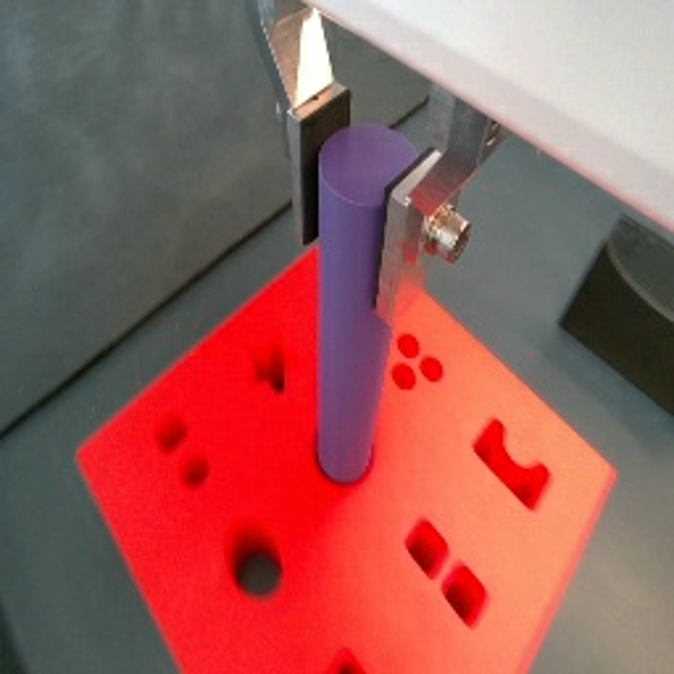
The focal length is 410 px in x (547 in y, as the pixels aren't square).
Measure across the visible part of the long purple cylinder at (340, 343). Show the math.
True size ≈ 14.6 cm
Edge pixels: (323, 470), (372, 124)
Apparent size = sqrt((372 - 323)^2 + (470 - 124)^2) = 349 px
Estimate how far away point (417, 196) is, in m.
0.110
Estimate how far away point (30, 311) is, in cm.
30.0
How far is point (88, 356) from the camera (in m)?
0.322
